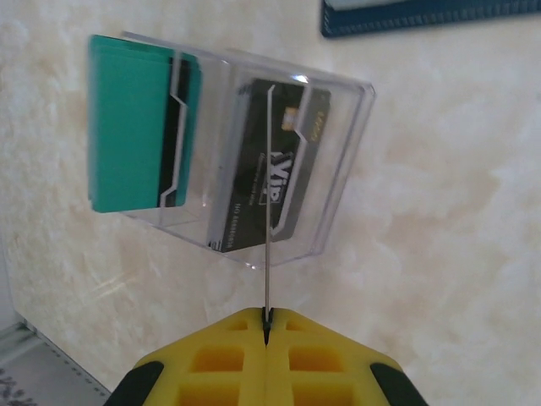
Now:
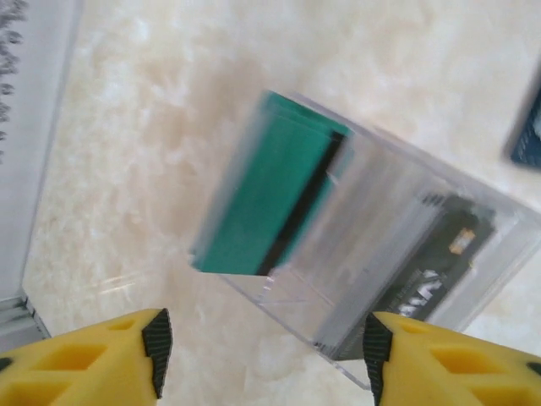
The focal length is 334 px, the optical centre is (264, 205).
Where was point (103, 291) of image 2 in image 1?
[77, 283]
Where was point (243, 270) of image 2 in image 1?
[143, 204]
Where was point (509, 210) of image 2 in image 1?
[338, 81]
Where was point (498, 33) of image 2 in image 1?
out of view
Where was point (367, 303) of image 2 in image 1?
[229, 194]
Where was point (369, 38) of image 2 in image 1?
out of view
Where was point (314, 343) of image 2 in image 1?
[208, 245]
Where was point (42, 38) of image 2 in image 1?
out of view
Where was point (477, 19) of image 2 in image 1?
out of view
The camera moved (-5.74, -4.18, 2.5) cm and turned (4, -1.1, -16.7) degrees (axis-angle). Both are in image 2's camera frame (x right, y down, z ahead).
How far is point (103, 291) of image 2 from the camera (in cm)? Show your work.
Match in image 1: (77, 283)
Lens distortion: small
Corrected for the turn = (77, 283) rotated by (-4, 1.1, 16.7) degrees = (65, 250)
Parallax in y = 250 - 291 = -41 px
Pixels from centre = 250 - 205 = 45 px
Depth = (focal length × move down - pixels from centre × move ahead) / parallax = (334 × (-4.18) - 45 × 2.5) / (-41) = (-1396.12 - 112.5) / (-41) = -1508.62 / (-41) = 36.8 cm
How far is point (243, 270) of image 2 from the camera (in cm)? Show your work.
Match in image 1: (143, 204)
Lens distortion: small
Corrected for the turn = (143, 204) rotated by (-4, 1.1, 16.7) degrees = (152, 193)
Parallax in x = 152 - 243 = -91 px
Pixels from centre = 152 - 264 = -112 px
Depth = (focal length × move right - pixels from centre × move ahead) / parallax = (334 × (-5.74) - (-112) × 2.5) / (-91) = (-1917.16 - (-280)) / (-91) = -1637.16 / (-91) = 18.0 cm
